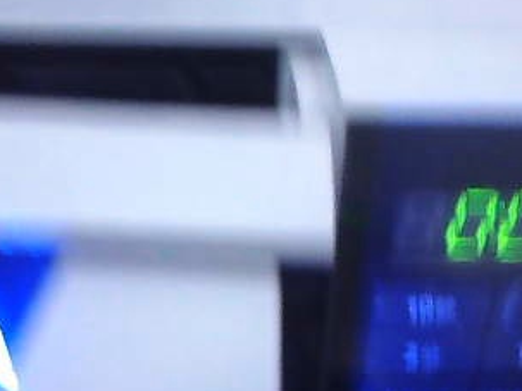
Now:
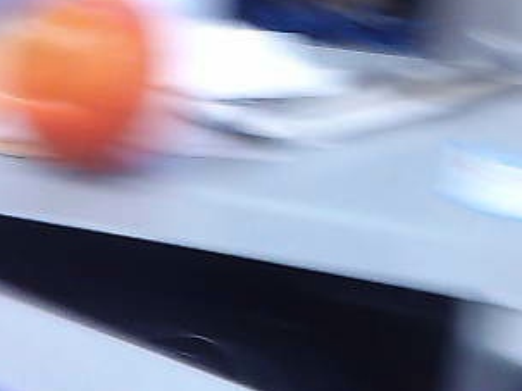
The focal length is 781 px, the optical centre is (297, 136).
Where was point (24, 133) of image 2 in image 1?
out of view
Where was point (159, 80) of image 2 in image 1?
out of view
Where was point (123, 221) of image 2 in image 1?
out of view
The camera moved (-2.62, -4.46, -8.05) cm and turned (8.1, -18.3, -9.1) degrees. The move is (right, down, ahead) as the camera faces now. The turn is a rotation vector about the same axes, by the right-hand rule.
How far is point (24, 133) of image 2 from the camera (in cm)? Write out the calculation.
Match in image 1: out of view, so can't triangulate
Depth: about 29.9 cm
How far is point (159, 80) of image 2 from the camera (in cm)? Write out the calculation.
Match in image 1: out of view, so can't triangulate
Depth: about 31.2 cm
